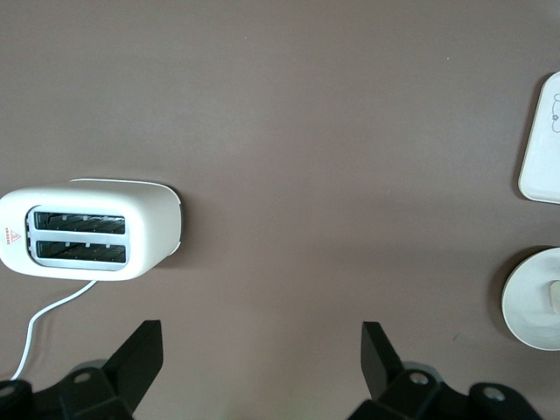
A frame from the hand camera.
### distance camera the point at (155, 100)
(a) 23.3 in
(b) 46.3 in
a

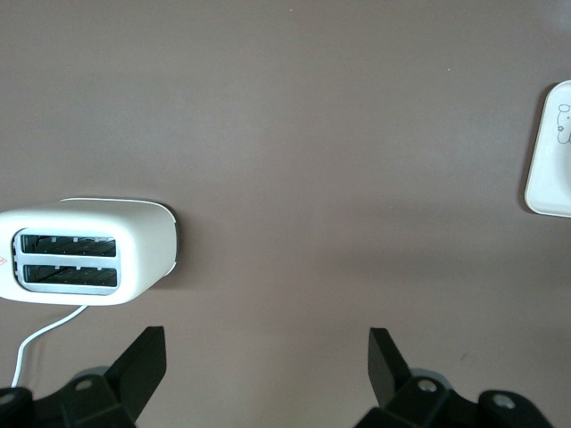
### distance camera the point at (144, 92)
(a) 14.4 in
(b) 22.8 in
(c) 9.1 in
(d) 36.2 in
b

